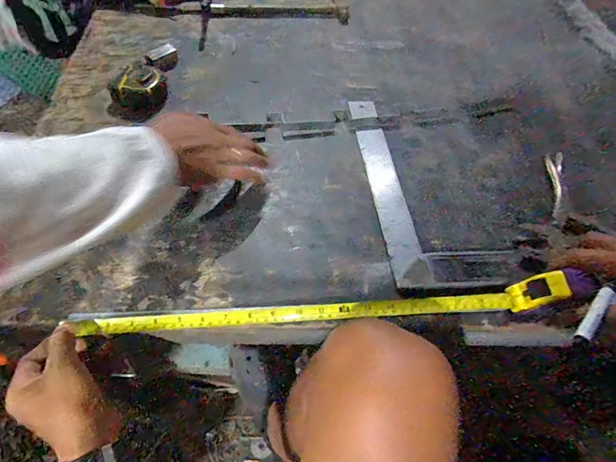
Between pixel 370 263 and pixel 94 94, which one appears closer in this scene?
pixel 370 263

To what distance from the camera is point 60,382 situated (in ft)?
1.057

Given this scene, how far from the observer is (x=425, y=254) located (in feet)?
1.602

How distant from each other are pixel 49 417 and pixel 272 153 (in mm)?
407

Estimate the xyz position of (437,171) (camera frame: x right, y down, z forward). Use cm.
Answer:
(19.2, -8.9, 58.9)

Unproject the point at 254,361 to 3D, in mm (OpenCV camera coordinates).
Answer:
(-99, 238, 687)

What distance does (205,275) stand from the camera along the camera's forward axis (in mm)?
440

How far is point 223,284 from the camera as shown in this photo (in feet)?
1.441

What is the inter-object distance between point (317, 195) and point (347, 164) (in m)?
0.073

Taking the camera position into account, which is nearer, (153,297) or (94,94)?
(153,297)

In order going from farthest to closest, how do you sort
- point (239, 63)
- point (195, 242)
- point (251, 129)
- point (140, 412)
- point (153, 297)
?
point (140, 412) > point (239, 63) > point (251, 129) > point (195, 242) > point (153, 297)

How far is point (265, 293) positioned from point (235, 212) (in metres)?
0.120

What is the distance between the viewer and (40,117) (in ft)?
1.774

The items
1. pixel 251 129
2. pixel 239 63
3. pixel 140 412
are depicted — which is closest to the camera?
pixel 251 129

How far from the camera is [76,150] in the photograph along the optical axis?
0.268m

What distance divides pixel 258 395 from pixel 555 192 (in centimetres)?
57.8

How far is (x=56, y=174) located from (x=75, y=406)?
0.212 metres

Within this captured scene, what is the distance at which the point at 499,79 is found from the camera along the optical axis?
2.338ft

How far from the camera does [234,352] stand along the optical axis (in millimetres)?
692

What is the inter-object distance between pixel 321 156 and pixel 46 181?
1.267 ft

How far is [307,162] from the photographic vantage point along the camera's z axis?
0.554 metres

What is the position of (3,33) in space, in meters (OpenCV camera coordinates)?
(-0.836, -0.543, 0.968)

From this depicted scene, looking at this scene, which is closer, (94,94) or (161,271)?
(161,271)
